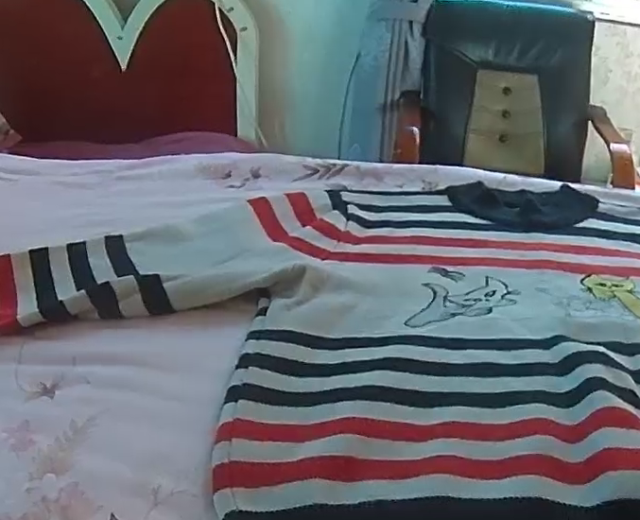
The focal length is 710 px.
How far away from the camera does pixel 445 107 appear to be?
1.89m

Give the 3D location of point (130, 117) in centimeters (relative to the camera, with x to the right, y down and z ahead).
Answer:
(-57.9, -45.1, 210.4)

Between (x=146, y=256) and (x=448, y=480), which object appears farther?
(x=146, y=256)

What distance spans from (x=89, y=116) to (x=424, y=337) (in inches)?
73.45

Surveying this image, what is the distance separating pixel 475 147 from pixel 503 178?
45.23 inches

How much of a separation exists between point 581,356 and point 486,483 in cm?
14.2

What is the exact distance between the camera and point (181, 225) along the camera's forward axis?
0.69 metres

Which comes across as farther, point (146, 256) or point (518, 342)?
point (146, 256)

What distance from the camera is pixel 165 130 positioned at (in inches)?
83.24

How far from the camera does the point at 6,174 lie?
0.89 m

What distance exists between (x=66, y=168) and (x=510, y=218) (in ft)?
1.89

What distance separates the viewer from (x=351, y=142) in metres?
2.00

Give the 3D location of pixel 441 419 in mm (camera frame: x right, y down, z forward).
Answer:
(69, 91, 399)

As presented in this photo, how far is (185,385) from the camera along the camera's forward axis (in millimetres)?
466

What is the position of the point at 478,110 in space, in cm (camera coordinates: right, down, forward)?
(41.0, -41.8, 188.5)

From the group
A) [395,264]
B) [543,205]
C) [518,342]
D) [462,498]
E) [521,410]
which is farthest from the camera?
[543,205]

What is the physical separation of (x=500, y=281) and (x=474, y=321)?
0.254ft

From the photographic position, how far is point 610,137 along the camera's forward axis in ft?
5.45

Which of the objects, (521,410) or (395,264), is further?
(395,264)

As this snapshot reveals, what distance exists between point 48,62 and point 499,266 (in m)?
1.87

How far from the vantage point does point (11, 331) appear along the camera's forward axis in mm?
534

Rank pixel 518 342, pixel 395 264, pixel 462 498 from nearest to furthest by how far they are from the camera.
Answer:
pixel 462 498 < pixel 518 342 < pixel 395 264

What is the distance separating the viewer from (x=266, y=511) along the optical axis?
1.098 feet
